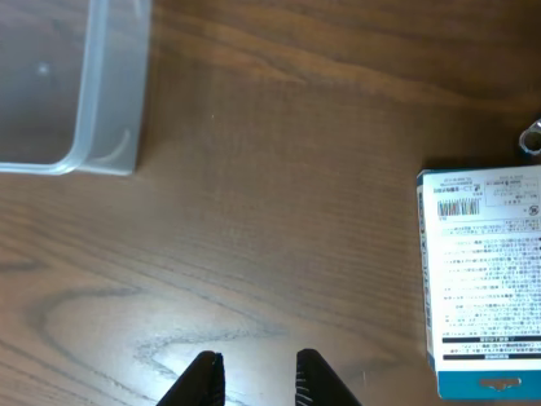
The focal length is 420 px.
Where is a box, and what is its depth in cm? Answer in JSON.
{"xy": [493, 347], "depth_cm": 26.6}
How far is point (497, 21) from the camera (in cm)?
29.0
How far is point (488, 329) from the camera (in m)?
0.27
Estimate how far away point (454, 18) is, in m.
0.29
